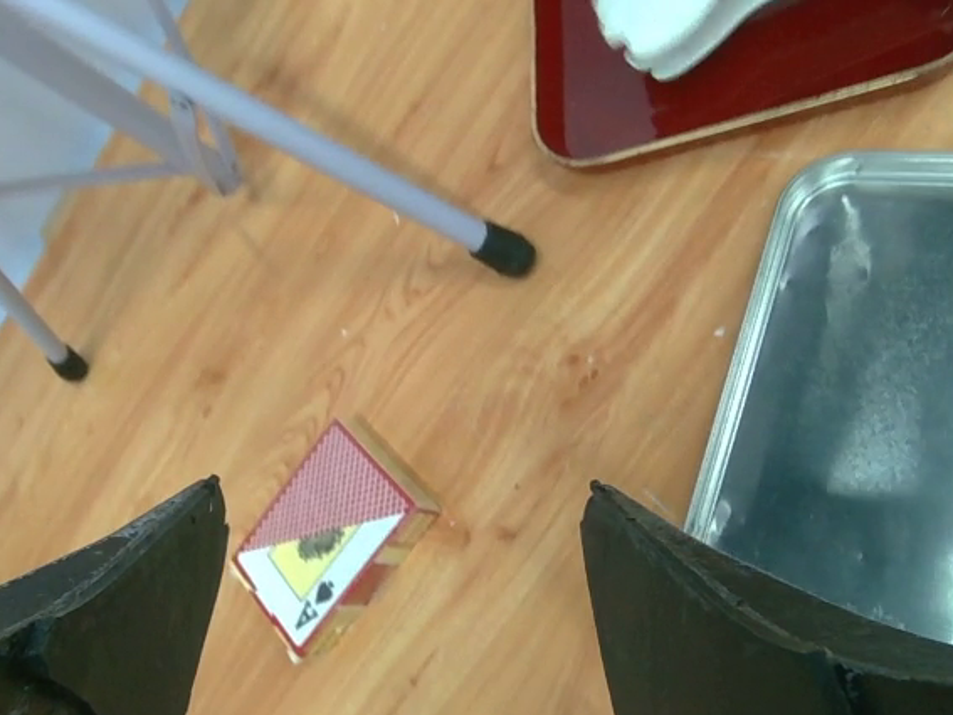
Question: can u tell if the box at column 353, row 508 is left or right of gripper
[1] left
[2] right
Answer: [1] left

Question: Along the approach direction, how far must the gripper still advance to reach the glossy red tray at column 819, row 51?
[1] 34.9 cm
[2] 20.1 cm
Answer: [2] 20.1 cm

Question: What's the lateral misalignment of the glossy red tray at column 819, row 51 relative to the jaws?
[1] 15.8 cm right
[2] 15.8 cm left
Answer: [1] 15.8 cm right

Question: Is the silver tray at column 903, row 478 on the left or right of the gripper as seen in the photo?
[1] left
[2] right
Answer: [2] right

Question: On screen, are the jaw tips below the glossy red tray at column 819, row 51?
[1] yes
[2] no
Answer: [1] yes

